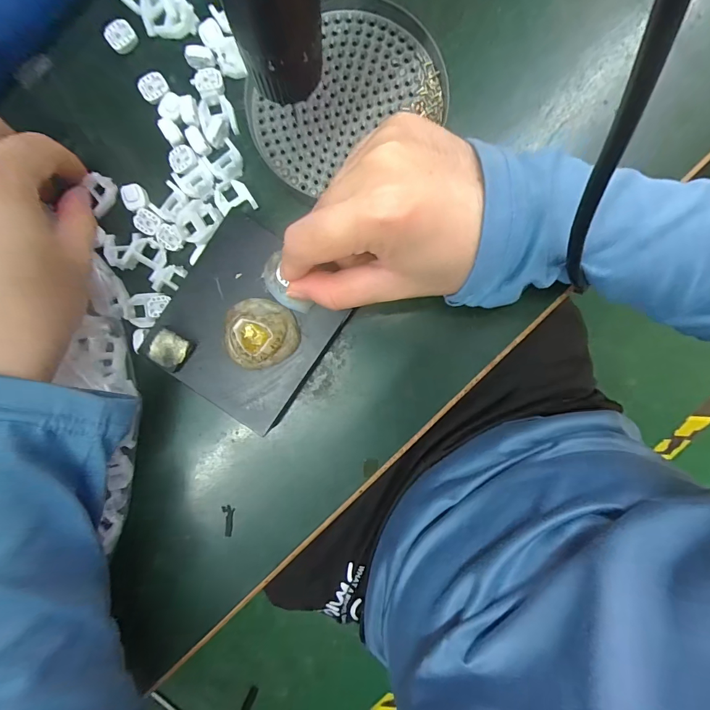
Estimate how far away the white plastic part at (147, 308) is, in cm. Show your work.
Endpoints: (126, 301), (170, 301)
True size: about 2.8 cm
Apparent size = 170 - 126 = 44 px
Focal length: about 390 px
Depth = focal length * true size / apparent size = 390 * 2.8 / 44 = 24.8 cm
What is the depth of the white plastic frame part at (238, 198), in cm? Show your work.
Endpoints: (214, 201), (251, 194)
True size: about 2.4 cm
Apparent size = sqrt((251 - 214)^2 + (201 - 194)^2) = 38 px
Depth = focal length * true size / apparent size = 390 * 2.4 / 38 = 24.6 cm
